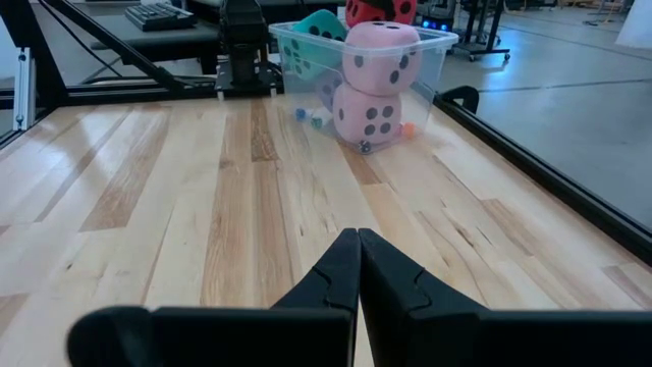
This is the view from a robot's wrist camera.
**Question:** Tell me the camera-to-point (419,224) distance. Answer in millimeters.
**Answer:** 352

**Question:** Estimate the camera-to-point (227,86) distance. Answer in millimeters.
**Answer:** 677

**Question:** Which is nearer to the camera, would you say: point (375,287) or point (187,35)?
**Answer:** point (375,287)

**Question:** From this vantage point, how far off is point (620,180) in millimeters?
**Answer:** 2004

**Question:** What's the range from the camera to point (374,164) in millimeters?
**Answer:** 460

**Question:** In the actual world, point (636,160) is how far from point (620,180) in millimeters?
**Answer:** 375

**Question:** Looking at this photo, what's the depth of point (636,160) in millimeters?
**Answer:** 2206

